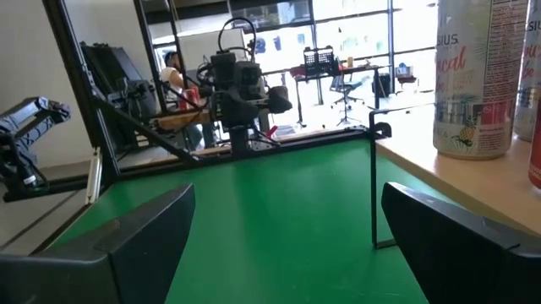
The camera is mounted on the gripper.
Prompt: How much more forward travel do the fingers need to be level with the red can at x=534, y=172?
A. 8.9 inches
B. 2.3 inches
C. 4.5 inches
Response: B

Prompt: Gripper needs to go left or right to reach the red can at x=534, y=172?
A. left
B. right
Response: B

